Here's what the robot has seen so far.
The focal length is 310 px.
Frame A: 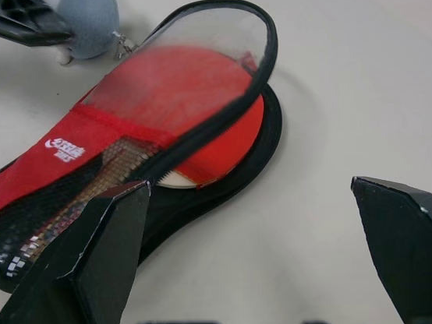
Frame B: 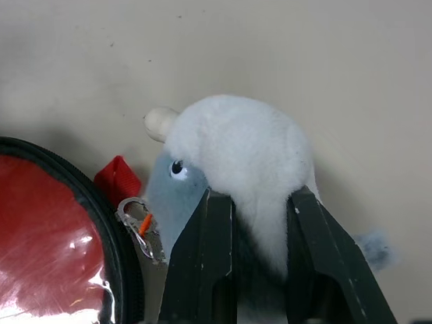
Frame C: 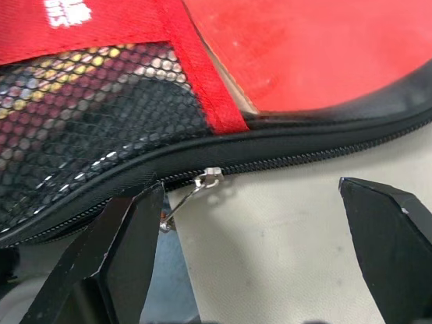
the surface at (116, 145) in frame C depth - 10.6 centimetres
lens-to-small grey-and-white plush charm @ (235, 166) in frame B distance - 8.2 centimetres
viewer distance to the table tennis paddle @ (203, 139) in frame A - 18.1 centimetres
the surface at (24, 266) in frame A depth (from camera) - 15.3 centimetres
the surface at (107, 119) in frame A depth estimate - 19.7 centimetres
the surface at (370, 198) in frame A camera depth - 9.2 centimetres
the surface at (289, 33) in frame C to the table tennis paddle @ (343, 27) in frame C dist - 2.4 centimetres
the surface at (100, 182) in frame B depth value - 16.8 centimetres
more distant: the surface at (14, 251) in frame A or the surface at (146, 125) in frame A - the surface at (146, 125) in frame A
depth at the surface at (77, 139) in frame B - 17.6 centimetres
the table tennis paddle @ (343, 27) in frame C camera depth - 13.2 centimetres
